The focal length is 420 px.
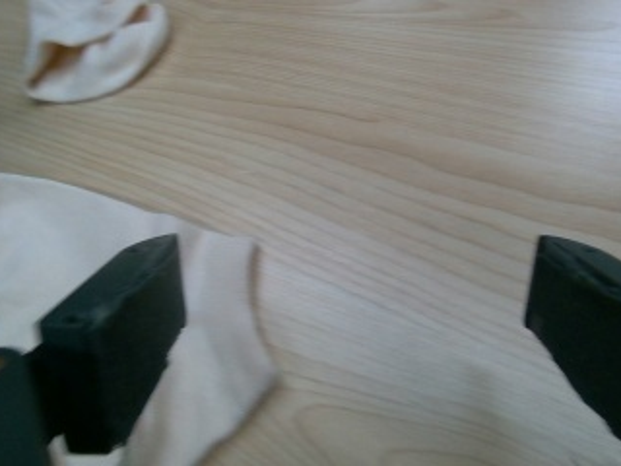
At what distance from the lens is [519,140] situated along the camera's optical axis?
0.18 m

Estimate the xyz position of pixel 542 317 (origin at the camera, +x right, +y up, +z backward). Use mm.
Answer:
(49, -18, -87)

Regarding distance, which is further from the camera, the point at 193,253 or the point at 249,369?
the point at 193,253

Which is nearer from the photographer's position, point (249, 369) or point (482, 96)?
point (249, 369)

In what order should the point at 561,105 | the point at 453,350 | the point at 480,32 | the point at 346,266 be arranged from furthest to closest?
the point at 480,32, the point at 561,105, the point at 346,266, the point at 453,350

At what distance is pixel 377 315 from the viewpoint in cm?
14.9

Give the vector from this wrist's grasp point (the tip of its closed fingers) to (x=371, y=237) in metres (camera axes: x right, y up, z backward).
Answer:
(0.012, 0.005, -0.054)

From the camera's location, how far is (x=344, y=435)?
0.13 m

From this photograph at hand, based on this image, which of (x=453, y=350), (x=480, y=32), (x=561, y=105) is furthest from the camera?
(x=480, y=32)

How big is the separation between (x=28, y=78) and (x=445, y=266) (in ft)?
0.85

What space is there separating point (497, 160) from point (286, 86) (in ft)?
0.37

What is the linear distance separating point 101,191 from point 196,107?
0.213 ft

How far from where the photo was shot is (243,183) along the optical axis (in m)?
0.19

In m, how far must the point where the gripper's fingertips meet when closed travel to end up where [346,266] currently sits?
0.05

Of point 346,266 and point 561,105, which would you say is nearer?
point 346,266

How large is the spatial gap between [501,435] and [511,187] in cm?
9.2

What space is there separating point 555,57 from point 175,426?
227 millimetres

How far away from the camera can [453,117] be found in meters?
0.19

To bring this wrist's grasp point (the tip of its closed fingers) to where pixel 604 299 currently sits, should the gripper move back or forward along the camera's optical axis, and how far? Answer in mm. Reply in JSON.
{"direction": "back", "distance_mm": 43}

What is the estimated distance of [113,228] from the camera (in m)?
0.19

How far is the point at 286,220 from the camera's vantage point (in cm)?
17.8

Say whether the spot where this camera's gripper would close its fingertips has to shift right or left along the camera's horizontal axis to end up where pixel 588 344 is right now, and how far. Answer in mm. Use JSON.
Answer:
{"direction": "right", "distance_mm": 38}

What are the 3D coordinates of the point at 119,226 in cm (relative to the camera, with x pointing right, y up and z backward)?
(-8.5, 0.3, -19.0)

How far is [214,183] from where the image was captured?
19.7cm

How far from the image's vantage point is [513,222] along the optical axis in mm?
157

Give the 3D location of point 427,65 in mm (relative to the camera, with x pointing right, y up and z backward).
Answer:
(59, 85, -210)

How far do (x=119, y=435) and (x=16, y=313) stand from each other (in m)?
0.14
